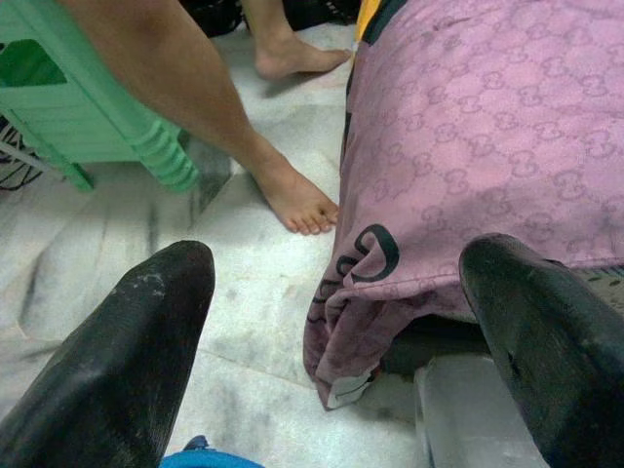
Query: Need the farther of the point at (596, 100) and the green plastic stool @ (89, 117) from the camera. Answer in a sentence.
Result: Given the point at (596, 100) and the green plastic stool @ (89, 117), the farther one from the lens is the green plastic stool @ (89, 117).
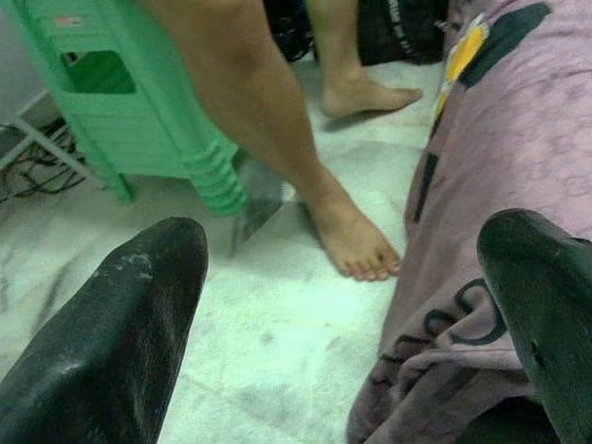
Query: Need the farther of the point at (307, 246) and the point at (537, 29) from the camera. Answer in a sentence.
Result: Given the point at (307, 246) and the point at (537, 29), the farther one from the lens is the point at (307, 246).
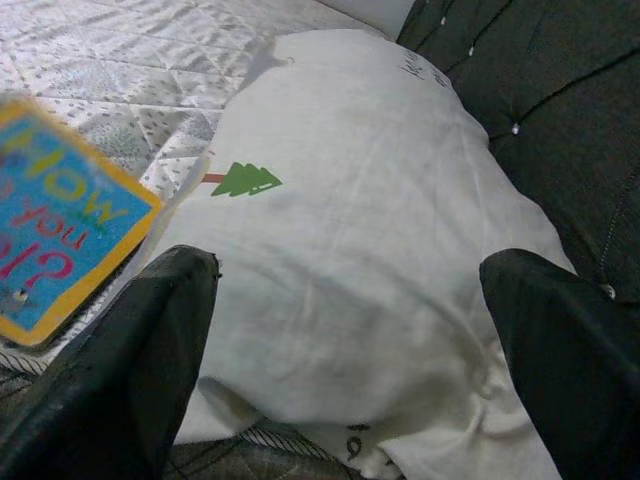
Query: Need the farther of the pillow @ (351, 231) and the point at (565, 245) from the camera. Answer in a sentence.
Result: Given the pillow @ (351, 231) and the point at (565, 245), the farther one from the lens is the point at (565, 245).
